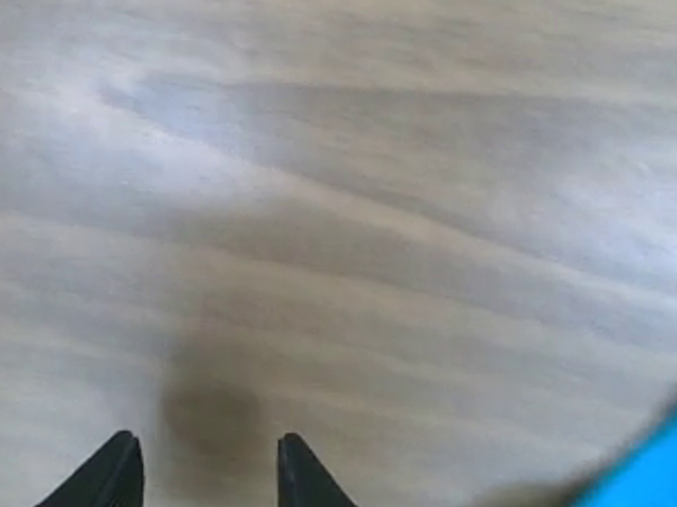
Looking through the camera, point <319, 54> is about 5.9in away.
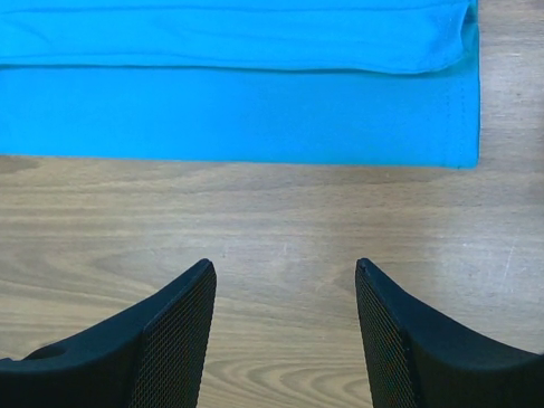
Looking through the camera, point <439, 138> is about 8.4in away.
